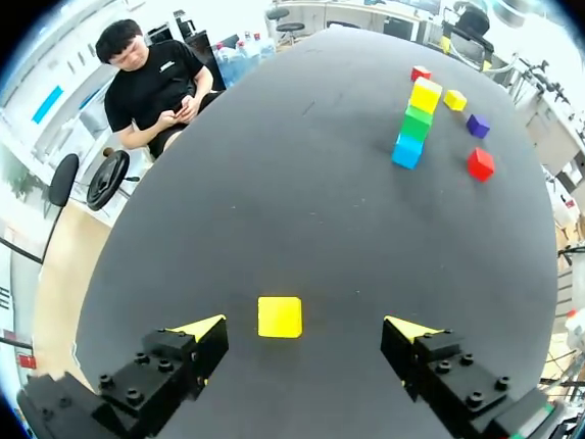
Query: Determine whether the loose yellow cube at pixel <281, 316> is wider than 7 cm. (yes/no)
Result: no
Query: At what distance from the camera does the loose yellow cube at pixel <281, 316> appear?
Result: 153 mm, roughly.
